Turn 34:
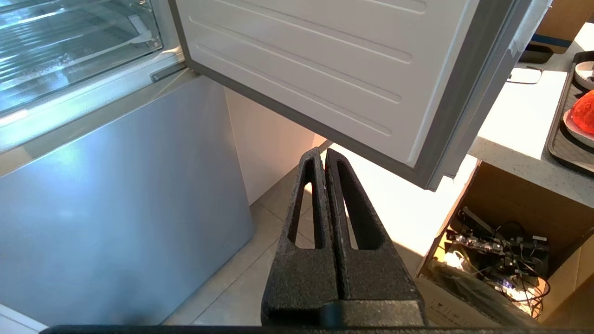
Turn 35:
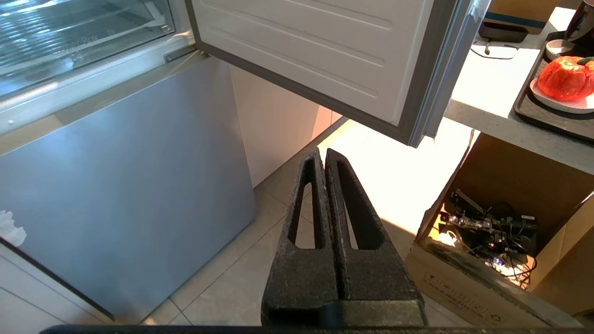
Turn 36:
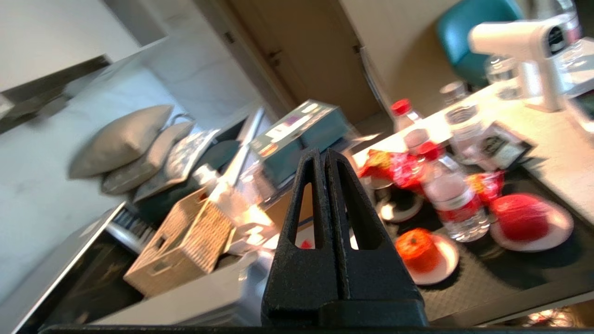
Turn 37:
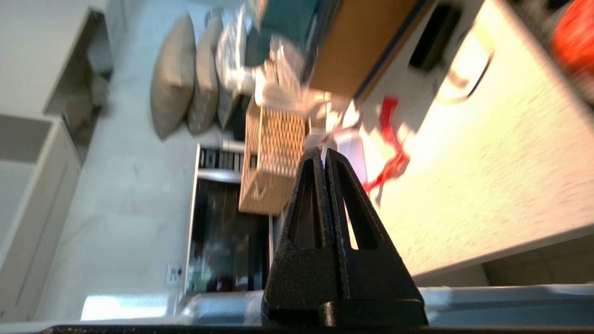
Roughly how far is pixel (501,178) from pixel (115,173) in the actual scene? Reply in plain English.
From pixel (501,178) to pixel (115,173) it is 1.550 m.

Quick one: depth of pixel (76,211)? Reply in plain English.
The estimated depth of pixel (76,211) from the camera is 1.295 m.

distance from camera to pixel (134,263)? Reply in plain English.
The picture puts pixel (134,263) at a depth of 1.301 m.

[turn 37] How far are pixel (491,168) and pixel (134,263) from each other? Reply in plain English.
Measured point to point, pixel (491,168) and pixel (134,263) are 1.412 m apart.

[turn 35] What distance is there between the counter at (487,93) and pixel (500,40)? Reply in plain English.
The distance from the counter at (487,93) to pixel (500,40) is 0.211 m.

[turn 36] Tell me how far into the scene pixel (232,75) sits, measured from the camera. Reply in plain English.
From the lens, pixel (232,75) is about 2.229 m away.

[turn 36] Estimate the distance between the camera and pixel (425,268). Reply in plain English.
The distance between the lens and pixel (425,268) is 0.556 m.

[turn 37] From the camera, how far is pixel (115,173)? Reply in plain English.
In camera coordinates, pixel (115,173) has a depth of 1.415 m.

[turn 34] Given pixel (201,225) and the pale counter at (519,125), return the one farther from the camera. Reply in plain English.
Of pixel (201,225) and the pale counter at (519,125), the more distant from the viewpoint is pixel (201,225).

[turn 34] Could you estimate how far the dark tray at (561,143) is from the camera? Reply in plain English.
The distance from the camera to the dark tray at (561,143) is 0.387 m.

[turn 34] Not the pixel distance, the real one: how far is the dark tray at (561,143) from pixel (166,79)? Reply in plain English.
The real-world distance between the dark tray at (561,143) and pixel (166,79) is approximately 0.689 m.

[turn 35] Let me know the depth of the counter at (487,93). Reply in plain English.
The z-distance from the camera to the counter at (487,93) is 0.477 m.

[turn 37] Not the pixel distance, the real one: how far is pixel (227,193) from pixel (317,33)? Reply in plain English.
Measured in 3D, the distance from pixel (227,193) to pixel (317,33) is 0.731 m.

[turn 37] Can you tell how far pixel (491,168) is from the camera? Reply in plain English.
Pixel (491,168) lies at roughly 0.323 m from the camera.

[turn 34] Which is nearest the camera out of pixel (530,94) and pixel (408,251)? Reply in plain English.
Checking pixel (530,94) against pixel (408,251), the one with less depth is pixel (530,94).

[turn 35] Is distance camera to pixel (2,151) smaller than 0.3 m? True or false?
false

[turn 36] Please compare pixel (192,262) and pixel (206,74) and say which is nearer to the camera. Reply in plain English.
In the comparison between pixel (192,262) and pixel (206,74), the closer to the camera is pixel (192,262).

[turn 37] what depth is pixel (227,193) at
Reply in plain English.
The camera is separated from pixel (227,193) by 1.071 m.

